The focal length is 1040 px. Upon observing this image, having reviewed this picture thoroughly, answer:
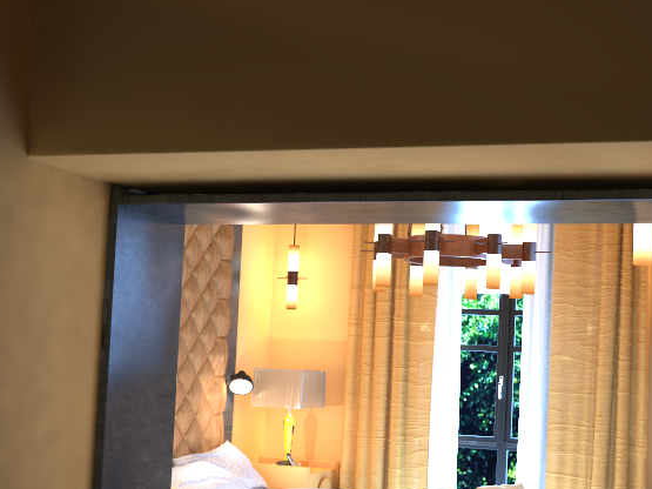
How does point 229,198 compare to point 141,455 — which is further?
point 141,455

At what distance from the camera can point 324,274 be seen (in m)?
8.82

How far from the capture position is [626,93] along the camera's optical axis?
3.31 meters

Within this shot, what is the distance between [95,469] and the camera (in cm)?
449

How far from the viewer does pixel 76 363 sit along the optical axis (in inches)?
173

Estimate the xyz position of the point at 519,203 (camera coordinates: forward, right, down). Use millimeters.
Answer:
(4021, 753, -158)

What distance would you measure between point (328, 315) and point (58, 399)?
462cm

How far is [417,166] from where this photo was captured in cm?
387

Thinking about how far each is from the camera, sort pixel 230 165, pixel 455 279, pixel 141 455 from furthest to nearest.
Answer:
pixel 455 279 > pixel 141 455 > pixel 230 165

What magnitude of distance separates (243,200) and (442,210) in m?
0.82

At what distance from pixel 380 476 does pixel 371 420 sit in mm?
453

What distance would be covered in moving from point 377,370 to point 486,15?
510 centimetres

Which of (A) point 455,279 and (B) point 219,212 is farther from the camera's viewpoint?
(A) point 455,279

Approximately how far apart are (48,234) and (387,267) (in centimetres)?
247

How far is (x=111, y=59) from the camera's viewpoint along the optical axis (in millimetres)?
4050

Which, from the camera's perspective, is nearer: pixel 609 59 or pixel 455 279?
pixel 609 59

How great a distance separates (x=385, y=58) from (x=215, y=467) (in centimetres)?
430

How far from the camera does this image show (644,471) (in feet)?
24.4

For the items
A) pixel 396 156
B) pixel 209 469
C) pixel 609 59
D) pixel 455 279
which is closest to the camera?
pixel 609 59

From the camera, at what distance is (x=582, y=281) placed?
7.86 meters

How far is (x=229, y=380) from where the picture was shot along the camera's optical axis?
8140 millimetres

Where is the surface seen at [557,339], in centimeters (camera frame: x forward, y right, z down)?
(786, 178, 72)

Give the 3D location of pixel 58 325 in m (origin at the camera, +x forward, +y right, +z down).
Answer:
(4.29, -1.07, 0.33)
